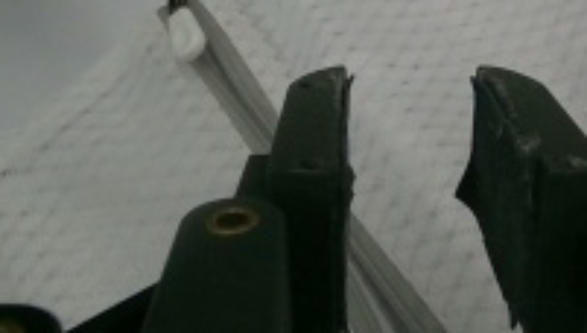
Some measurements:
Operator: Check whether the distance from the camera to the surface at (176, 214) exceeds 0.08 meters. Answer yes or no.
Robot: Yes
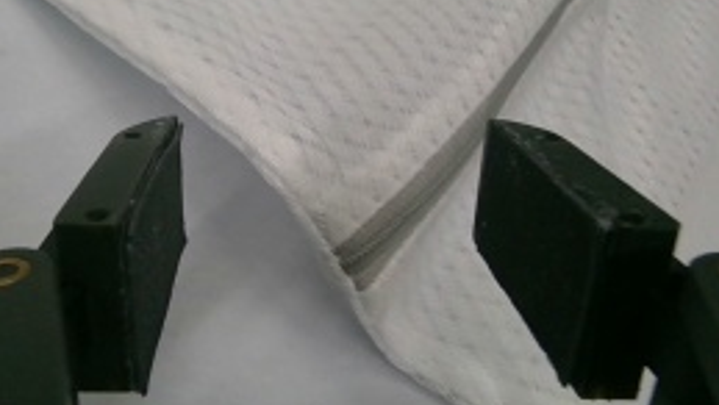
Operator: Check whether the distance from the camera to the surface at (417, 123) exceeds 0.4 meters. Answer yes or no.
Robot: No
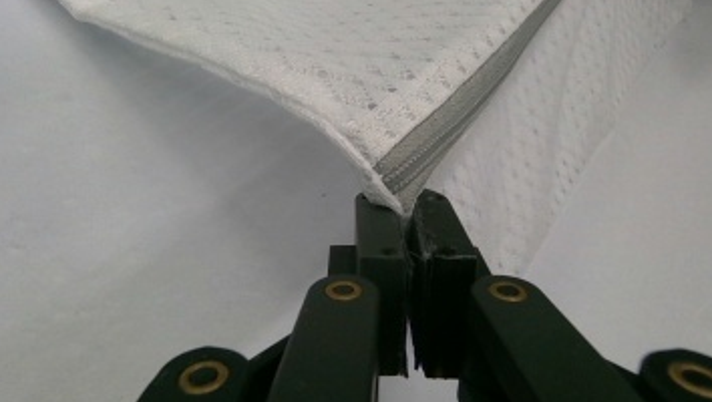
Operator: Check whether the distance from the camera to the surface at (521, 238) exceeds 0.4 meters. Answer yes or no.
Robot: No
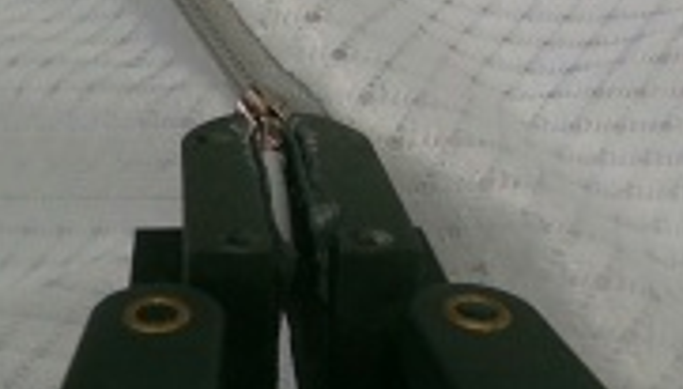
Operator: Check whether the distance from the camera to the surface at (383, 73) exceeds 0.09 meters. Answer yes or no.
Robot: Yes
